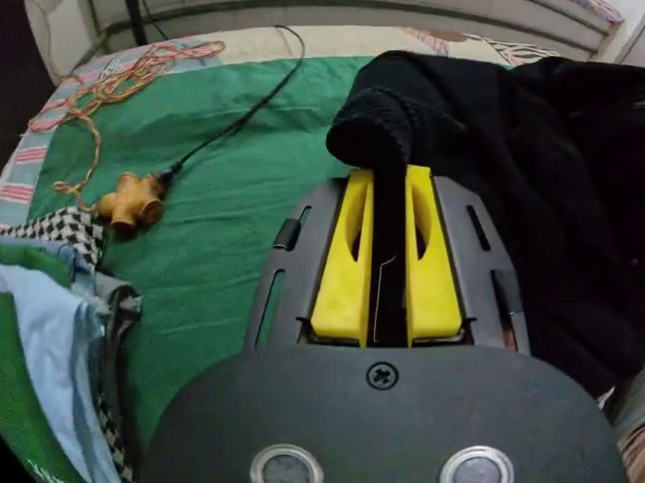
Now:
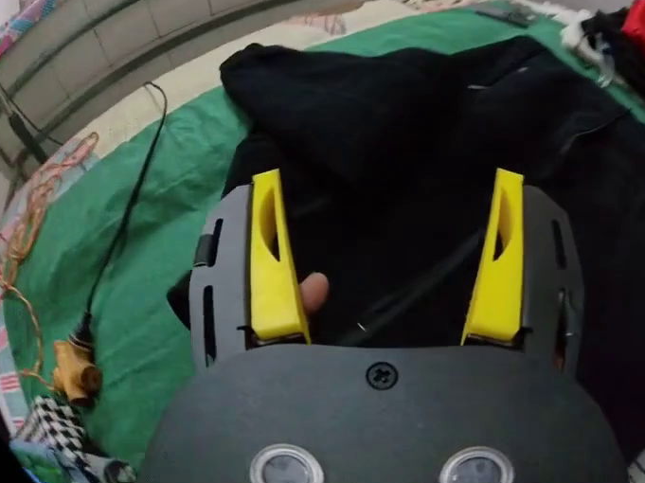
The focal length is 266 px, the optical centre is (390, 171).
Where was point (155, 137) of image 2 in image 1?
[292, 71]
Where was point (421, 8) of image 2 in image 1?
[510, 61]
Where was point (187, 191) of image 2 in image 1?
[307, 118]
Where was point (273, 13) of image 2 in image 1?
[386, 15]
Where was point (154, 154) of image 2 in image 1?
[288, 82]
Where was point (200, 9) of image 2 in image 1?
out of view
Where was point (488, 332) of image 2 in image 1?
moved
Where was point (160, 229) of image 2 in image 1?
[275, 133]
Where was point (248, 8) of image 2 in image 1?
[366, 1]
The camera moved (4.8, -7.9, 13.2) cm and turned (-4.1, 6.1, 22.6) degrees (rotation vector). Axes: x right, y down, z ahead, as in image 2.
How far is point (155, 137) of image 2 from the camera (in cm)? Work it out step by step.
In image 1: (292, 71)
Lens distortion: too large to triangulate
Depth ~ 31.2 cm
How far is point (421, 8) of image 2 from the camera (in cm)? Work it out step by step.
In image 1: (510, 61)
Lens distortion: too large to triangulate
Depth ~ 68.9 cm
